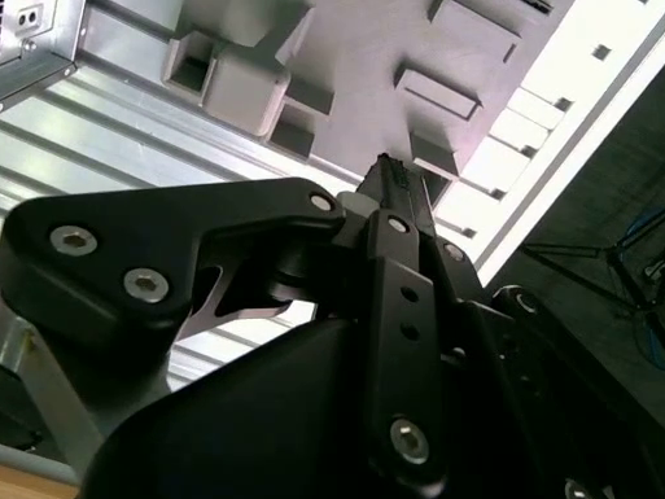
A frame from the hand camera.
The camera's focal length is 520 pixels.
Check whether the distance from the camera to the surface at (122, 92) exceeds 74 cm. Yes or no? No.
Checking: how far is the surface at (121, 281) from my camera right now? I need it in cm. 7.6 cm.
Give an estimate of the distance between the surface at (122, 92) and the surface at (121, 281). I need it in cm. 32.8 cm.
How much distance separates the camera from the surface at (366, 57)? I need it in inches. 12.8 in.
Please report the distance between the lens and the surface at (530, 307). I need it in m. 0.121 m.
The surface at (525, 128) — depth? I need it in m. 0.351 m.
